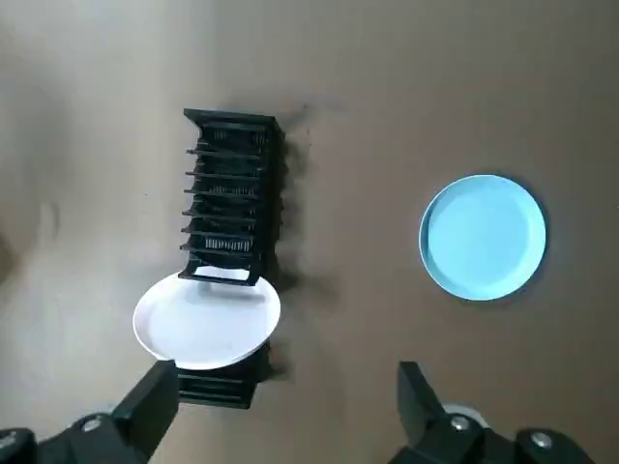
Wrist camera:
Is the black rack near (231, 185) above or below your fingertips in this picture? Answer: The black rack near (231, 185) appears above the fingertips in the picture.
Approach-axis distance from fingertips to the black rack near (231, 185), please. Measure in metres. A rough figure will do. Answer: 0.39 m or so.
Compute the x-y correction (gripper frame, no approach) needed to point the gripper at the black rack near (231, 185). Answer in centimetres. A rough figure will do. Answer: To center the black rack near (231, 185) on the tool axis, the gripper moves 11 cm left and 8 cm up.
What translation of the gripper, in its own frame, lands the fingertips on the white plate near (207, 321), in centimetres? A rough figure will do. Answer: Move 13 cm left, 10 cm down and 33 cm forward.
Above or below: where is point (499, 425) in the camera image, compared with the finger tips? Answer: In the camera image, point (499, 425) is below the finger tips.
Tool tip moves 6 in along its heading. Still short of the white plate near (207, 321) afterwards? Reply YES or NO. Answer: YES
